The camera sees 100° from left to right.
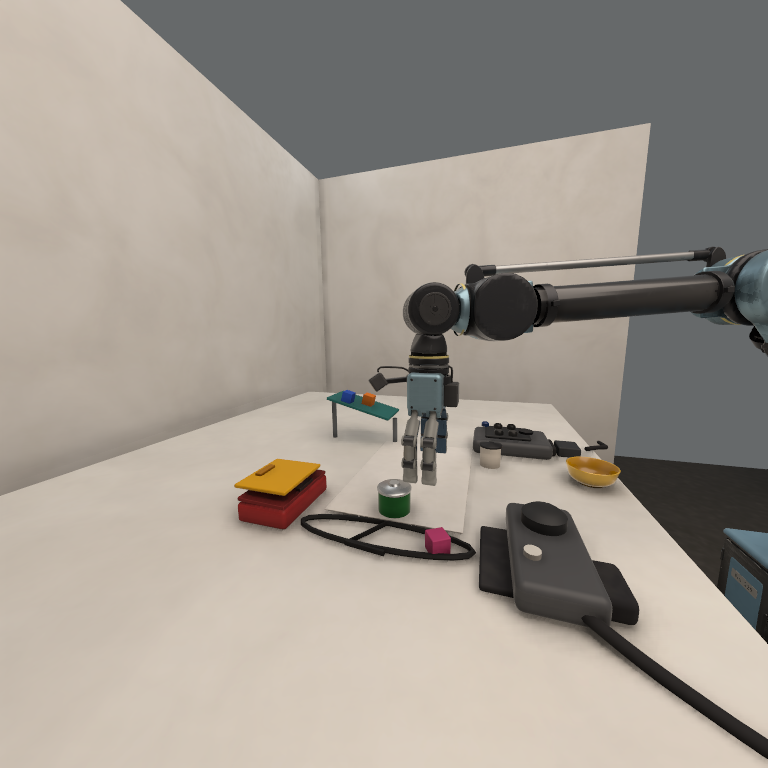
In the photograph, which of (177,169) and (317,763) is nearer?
(317,763)

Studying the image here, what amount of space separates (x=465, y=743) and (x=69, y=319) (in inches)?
51.36

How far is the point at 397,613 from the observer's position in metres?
0.42

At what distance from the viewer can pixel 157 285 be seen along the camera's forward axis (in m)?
1.19

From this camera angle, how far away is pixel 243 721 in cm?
30.4

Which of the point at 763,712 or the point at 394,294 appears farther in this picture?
the point at 394,294

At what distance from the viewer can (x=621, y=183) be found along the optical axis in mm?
1756

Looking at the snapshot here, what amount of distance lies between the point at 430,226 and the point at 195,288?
146.7cm

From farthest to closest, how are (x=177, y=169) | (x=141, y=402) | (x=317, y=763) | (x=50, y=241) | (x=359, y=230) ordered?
1. (x=359, y=230)
2. (x=177, y=169)
3. (x=141, y=402)
4. (x=50, y=241)
5. (x=317, y=763)

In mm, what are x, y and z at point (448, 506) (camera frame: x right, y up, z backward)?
(134, -255, -665)

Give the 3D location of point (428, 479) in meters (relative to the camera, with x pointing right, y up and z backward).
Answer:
(0.064, -0.136, -0.456)

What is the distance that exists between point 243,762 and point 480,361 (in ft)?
6.75

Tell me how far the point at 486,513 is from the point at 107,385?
121.1 cm

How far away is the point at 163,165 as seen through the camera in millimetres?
1196

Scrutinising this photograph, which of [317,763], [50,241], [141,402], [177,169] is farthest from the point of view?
[177,169]

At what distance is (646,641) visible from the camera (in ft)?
1.24

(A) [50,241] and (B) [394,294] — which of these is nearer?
(A) [50,241]

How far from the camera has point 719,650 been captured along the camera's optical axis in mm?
366

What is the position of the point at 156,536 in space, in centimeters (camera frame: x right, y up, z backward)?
(-41.6, -27.9, -58.4)

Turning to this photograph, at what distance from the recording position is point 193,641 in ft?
1.26

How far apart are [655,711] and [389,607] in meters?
0.28

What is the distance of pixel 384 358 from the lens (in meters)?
2.32

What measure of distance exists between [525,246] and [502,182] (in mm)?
407
